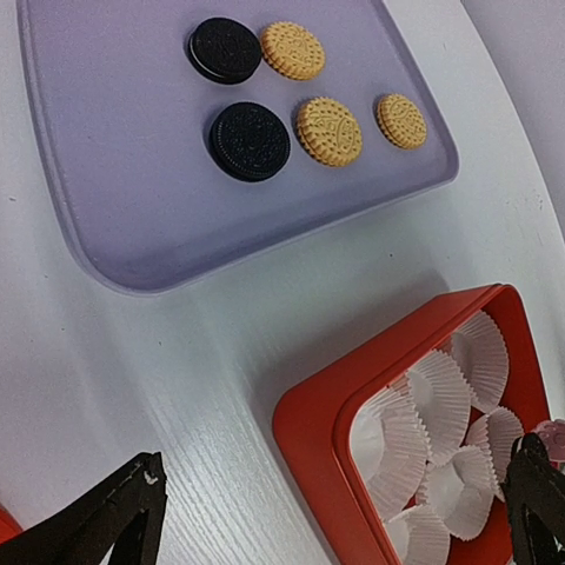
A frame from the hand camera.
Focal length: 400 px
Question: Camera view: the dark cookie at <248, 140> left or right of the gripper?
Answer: Left

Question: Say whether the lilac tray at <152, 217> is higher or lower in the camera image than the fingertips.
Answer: Higher

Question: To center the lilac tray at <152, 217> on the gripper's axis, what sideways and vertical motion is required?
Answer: 3.5 inches left / 1.5 inches up

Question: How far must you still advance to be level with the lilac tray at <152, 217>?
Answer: 4.3 inches

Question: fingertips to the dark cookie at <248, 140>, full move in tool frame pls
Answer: 1.9 inches left / 2.6 inches up / 6.1 inches forward

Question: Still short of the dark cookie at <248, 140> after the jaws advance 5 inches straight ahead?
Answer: Yes

